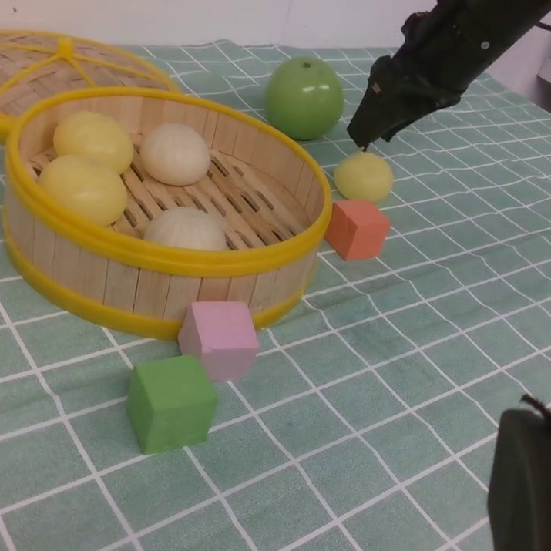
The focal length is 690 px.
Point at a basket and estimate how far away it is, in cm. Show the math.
Location: (128, 282)
Endpoints: (7, 178), (317, 252)
Size in pixels = √((317 - 7)² + (252 - 178)²) = 319 px
Physical size ≈ 19.7 cm
Depth = focal length × physical size / size in pixels = 690 × 19.7 / 319 = 42.6 cm
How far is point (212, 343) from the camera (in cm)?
38.6
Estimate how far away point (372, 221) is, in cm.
53.8
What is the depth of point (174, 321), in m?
0.419
